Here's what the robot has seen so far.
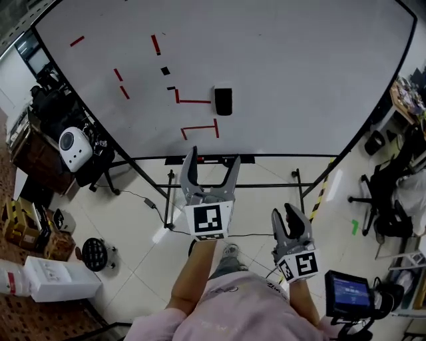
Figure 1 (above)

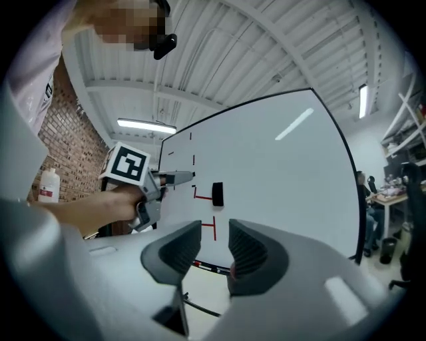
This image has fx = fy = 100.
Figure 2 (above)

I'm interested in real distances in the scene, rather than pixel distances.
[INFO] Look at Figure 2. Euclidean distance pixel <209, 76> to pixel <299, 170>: 178.6 centimetres
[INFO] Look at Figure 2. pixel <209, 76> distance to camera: 125.4 centimetres
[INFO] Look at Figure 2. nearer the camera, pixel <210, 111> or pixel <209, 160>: Pixel <209, 160>
